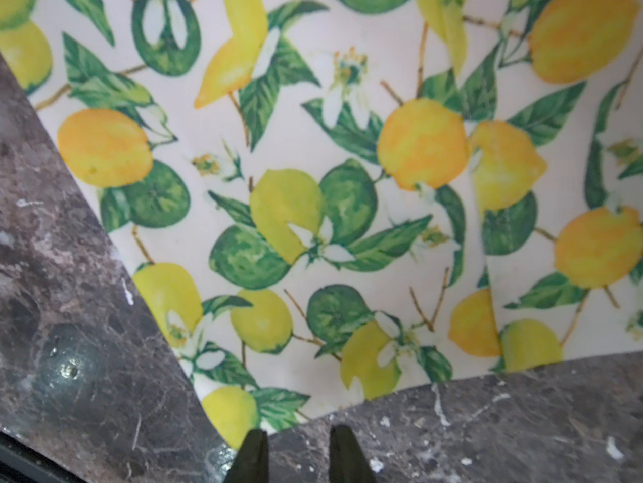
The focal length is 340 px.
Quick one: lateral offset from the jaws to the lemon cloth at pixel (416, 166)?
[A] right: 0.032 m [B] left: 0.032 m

A

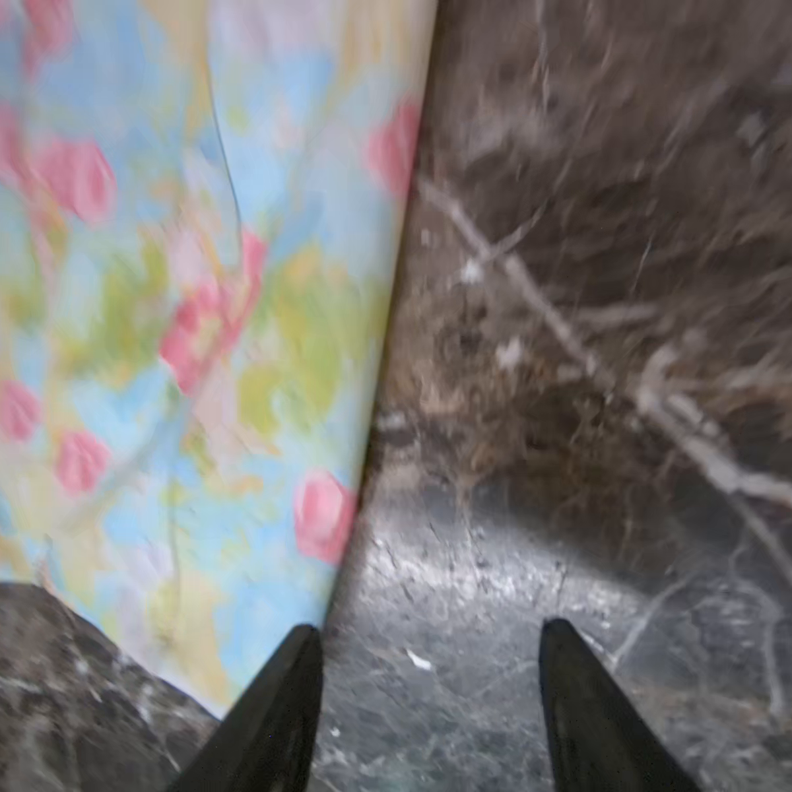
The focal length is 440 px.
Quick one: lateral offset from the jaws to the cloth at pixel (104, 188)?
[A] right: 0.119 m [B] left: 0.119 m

B

